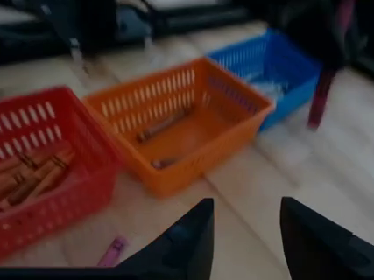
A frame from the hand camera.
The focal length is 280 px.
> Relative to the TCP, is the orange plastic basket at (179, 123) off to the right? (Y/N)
N
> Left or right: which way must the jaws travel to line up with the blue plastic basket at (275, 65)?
Right for the blue plastic basket at (275, 65).
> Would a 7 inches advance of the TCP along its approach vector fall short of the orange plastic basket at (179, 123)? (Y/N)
Y
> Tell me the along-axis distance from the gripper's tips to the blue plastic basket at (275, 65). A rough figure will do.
36 centimetres or so.
